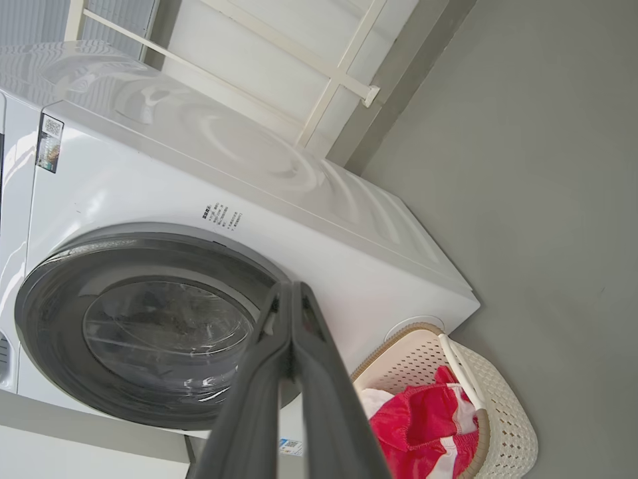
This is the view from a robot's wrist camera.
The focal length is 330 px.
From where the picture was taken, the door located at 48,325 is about 44.0 centimetres away.
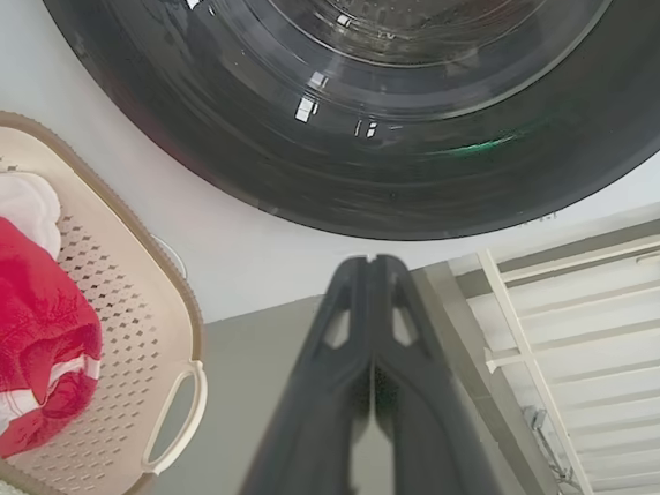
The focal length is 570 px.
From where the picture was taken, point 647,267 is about 172.6 centimetres away.
